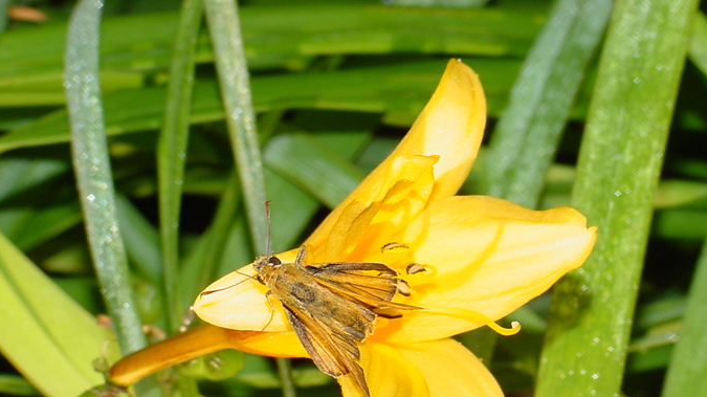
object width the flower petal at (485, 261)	2 cm
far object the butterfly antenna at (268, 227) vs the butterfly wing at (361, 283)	the butterfly antenna
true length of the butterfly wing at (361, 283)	2 cm
